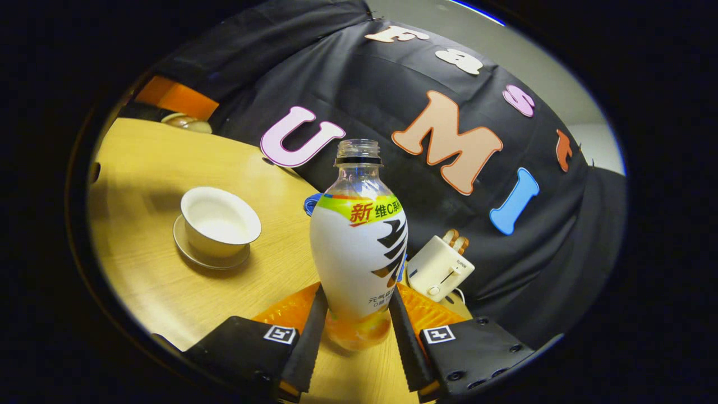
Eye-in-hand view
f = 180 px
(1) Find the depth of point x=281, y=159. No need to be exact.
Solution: 26 in
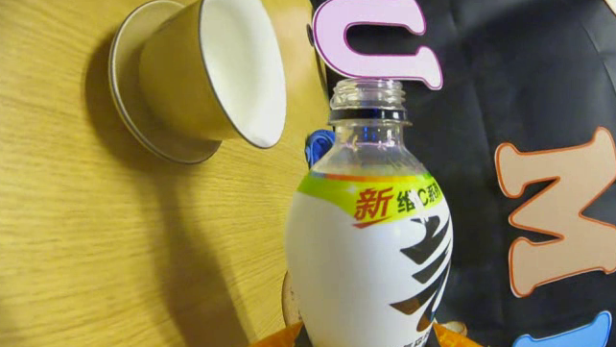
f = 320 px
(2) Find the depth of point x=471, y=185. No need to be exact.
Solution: 23 in
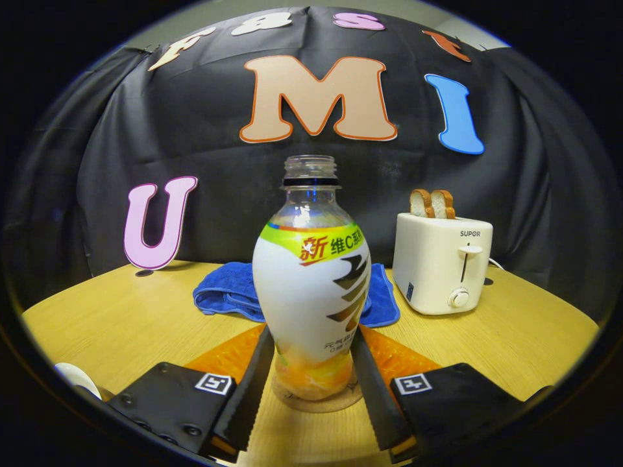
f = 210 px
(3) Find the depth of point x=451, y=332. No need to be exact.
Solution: 9 in
